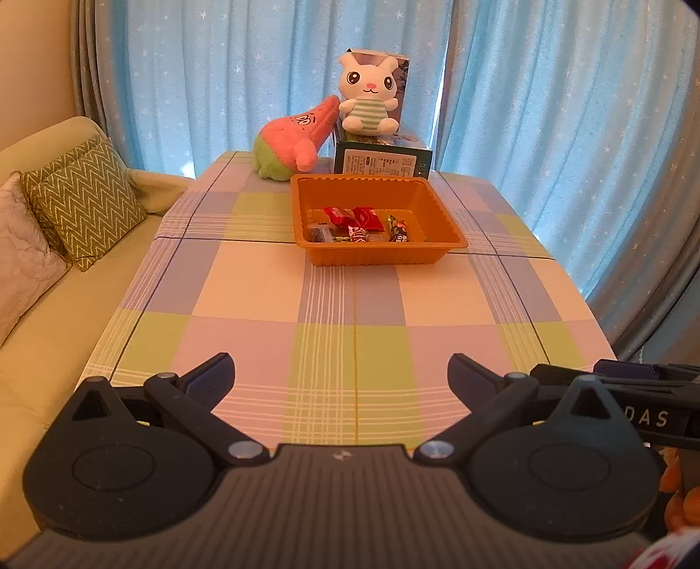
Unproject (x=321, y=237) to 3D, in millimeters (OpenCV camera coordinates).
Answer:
(-32, -63, 523)

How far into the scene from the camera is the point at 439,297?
48.1 cm

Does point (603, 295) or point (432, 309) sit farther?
point (603, 295)

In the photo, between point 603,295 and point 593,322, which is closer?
point 593,322

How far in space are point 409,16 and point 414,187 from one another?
53.3 centimetres

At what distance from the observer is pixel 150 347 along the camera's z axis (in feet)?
1.161

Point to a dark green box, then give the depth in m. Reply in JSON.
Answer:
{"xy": [382, 160], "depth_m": 0.632}

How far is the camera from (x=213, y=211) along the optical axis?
59.3cm

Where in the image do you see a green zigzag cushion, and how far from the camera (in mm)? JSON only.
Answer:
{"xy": [90, 201], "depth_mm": 855}

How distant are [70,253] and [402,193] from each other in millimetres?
1079

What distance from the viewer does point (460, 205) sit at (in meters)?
0.723

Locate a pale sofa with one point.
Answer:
[40,333]

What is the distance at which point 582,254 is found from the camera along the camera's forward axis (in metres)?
0.928

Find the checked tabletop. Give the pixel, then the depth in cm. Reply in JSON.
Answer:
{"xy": [350, 307], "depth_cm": 44.8}

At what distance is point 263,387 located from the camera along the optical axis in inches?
13.44

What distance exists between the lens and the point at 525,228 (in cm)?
68.0

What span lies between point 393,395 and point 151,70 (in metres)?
1.350

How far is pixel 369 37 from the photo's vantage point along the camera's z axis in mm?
755

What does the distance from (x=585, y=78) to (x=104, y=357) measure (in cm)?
123.1

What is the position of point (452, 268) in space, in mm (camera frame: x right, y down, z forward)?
(189, -13, 537)

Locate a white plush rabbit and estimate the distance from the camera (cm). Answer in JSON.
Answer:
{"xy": [369, 99], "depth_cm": 58.2}
